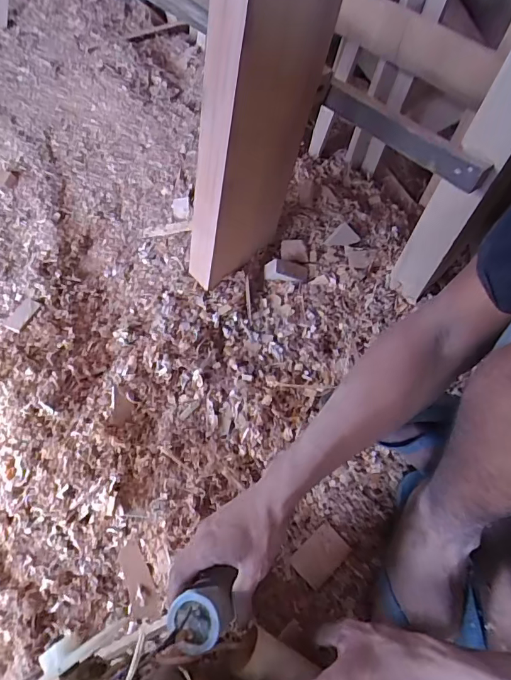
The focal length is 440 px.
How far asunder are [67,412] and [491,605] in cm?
52.8

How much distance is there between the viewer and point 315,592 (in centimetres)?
49.8

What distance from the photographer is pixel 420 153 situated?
0.483 metres

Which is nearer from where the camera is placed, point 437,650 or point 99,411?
point 437,650

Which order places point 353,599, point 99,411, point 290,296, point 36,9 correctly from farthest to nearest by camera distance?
point 36,9 → point 290,296 → point 99,411 → point 353,599

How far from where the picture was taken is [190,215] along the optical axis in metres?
0.679

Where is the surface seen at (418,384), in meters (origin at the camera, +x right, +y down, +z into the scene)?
(0.152, 0.042, 0.413)

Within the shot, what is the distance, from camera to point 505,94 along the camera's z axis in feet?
1.345

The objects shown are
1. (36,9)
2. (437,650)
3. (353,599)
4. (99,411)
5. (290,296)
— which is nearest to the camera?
(437,650)

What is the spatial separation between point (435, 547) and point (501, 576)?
0.092 metres

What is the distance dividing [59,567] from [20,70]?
2.813ft

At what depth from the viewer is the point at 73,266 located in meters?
0.689

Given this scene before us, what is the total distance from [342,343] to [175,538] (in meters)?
0.330

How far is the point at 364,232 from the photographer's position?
68.4cm

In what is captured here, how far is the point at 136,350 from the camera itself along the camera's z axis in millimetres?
604

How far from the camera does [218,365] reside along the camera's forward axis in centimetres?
60.3

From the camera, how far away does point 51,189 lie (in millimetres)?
746

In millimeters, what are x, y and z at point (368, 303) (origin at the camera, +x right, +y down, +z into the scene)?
(162, -52, 636)

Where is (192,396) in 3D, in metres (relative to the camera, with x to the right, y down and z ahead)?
(-0.084, 0.076, 0.589)

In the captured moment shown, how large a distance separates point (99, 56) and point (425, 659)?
3.302 ft

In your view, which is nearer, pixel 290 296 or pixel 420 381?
pixel 420 381

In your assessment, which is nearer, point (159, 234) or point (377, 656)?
point (377, 656)

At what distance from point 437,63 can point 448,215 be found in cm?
22.1
